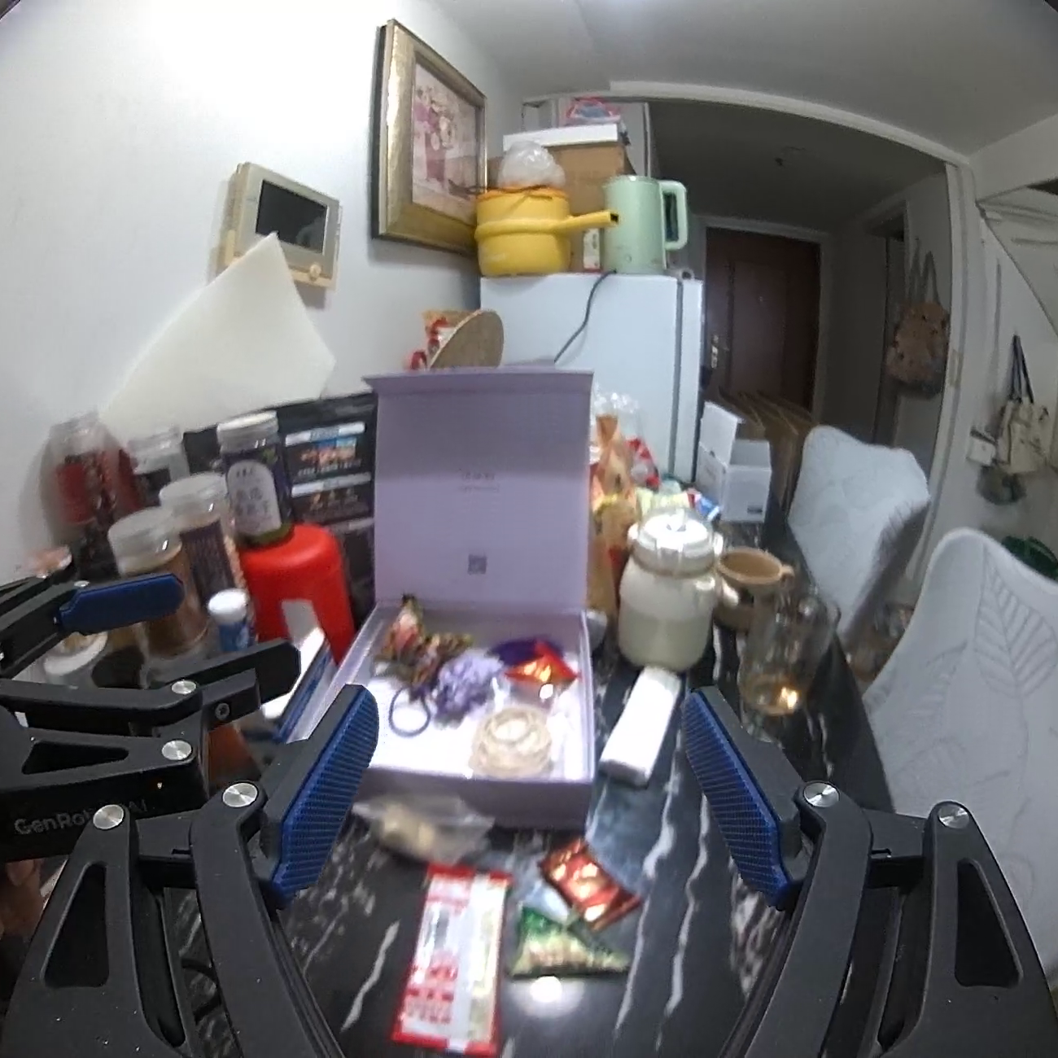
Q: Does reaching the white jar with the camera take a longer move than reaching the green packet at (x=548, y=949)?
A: yes
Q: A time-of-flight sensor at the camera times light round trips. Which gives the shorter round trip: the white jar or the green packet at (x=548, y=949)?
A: the green packet
